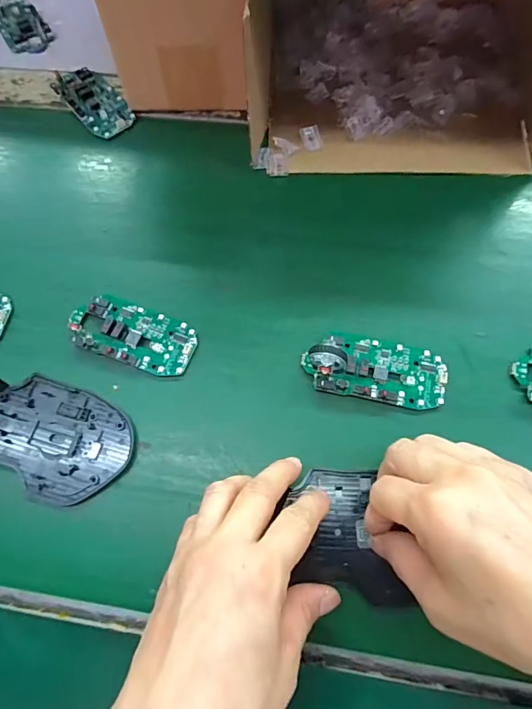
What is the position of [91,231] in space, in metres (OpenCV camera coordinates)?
(-0.146, -0.103, 0.361)

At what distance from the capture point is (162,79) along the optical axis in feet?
1.225

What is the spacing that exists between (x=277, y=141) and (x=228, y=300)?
0.502 feet

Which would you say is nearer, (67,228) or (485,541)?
(485,541)

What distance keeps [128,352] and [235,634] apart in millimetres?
203

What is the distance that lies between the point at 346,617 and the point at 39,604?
0.189 meters

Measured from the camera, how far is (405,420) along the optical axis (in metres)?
0.299

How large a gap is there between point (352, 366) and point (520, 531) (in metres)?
0.144

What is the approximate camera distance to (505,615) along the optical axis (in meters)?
0.172

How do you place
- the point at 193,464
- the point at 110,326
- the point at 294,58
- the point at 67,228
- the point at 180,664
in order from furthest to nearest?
the point at 294,58, the point at 67,228, the point at 110,326, the point at 193,464, the point at 180,664

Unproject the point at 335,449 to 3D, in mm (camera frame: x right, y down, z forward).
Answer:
(48, 65, 295)

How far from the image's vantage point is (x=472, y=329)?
31.8 centimetres

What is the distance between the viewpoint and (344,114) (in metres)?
0.386

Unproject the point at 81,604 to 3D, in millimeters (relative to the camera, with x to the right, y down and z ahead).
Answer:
(-115, 155, 267)

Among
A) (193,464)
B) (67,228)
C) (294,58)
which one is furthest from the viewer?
(294,58)

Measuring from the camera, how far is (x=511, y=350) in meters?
0.308

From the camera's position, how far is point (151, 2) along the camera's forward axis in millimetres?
335

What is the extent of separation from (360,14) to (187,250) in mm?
303

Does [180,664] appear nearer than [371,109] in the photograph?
Yes

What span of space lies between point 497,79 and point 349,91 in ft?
0.444

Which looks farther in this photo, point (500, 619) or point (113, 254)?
point (113, 254)

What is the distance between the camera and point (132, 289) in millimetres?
336

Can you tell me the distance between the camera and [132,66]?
363 millimetres
